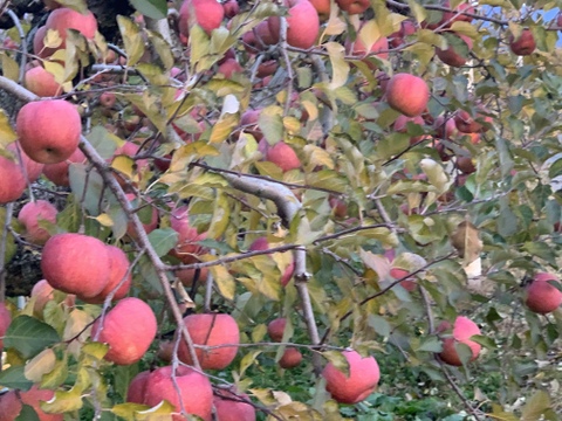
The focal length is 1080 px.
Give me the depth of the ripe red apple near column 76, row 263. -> It's roughly 4.0 feet from the lens.
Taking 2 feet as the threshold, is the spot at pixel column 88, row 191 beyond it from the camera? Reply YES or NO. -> YES
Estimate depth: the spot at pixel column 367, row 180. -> Estimated at 4.8 feet.
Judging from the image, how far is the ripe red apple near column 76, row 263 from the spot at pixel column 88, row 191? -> Somewhere around 0.4 feet.
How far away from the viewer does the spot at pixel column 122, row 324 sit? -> Estimated at 4.0 feet.
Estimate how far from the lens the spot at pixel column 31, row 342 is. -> 4.0 feet.
